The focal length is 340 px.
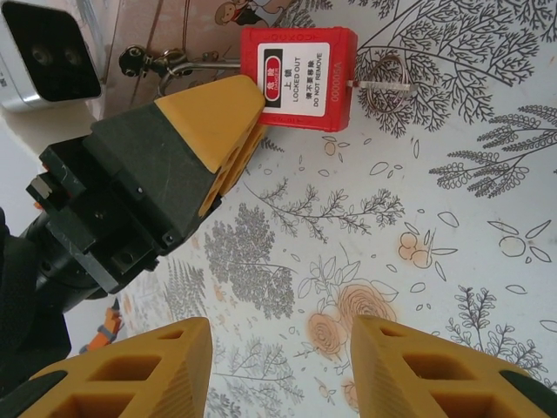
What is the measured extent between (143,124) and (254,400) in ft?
0.90

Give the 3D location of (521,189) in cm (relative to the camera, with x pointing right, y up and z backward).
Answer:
(8.3, 0.6, -11.7)

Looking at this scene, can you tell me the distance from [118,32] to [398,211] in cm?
16.1

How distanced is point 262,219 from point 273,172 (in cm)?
3.8

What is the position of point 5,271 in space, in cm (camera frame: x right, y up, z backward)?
(-14.0, -3.2, -17.4)

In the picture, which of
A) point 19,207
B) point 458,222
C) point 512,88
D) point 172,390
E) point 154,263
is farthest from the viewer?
point 19,207

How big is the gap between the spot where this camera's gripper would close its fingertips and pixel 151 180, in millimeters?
85

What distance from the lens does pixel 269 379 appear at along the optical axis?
0.28 meters

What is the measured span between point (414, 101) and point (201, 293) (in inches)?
11.59

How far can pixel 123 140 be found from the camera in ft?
0.45

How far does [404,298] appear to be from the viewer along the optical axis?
16.3 centimetres

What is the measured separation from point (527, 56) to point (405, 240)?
8.2 cm

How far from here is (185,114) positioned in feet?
0.43

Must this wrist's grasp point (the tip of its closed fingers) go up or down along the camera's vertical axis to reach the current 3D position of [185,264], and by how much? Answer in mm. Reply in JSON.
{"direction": "down", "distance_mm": 29}

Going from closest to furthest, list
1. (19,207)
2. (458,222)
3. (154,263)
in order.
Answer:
(458,222) → (154,263) → (19,207)

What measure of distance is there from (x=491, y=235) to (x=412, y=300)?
4.9 cm

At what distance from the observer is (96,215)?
145mm

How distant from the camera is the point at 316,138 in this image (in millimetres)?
189

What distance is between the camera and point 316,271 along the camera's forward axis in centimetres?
21.0

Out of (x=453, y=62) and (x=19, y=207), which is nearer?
(x=453, y=62)

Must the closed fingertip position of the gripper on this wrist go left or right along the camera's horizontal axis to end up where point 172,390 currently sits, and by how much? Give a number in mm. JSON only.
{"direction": "left", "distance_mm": 20}

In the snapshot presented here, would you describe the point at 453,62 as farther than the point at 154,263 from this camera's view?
No

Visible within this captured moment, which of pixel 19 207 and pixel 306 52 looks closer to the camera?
pixel 306 52

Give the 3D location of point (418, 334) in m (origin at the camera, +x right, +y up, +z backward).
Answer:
(0.032, -0.029, -0.078)

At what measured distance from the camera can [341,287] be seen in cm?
19.5

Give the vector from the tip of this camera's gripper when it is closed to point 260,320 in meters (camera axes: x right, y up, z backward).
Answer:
(-0.016, -0.056, -0.181)

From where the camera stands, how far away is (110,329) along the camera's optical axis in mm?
789
